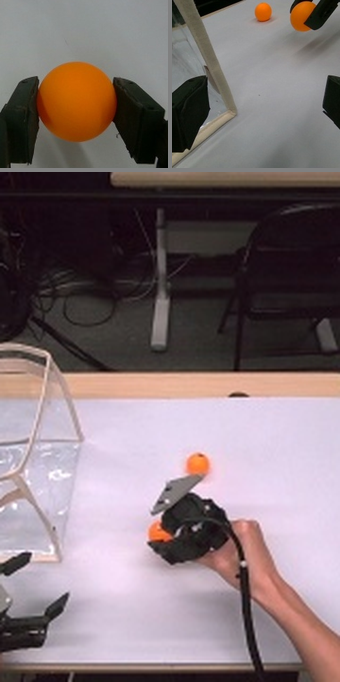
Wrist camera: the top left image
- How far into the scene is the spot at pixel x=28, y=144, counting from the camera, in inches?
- 2.5in
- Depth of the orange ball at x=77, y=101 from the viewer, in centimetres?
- 7.1cm
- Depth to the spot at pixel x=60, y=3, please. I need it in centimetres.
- 18.3cm
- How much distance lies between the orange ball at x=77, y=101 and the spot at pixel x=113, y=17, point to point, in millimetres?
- 139mm
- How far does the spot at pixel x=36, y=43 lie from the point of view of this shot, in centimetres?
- 16.4cm
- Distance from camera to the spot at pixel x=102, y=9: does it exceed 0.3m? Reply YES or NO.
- NO
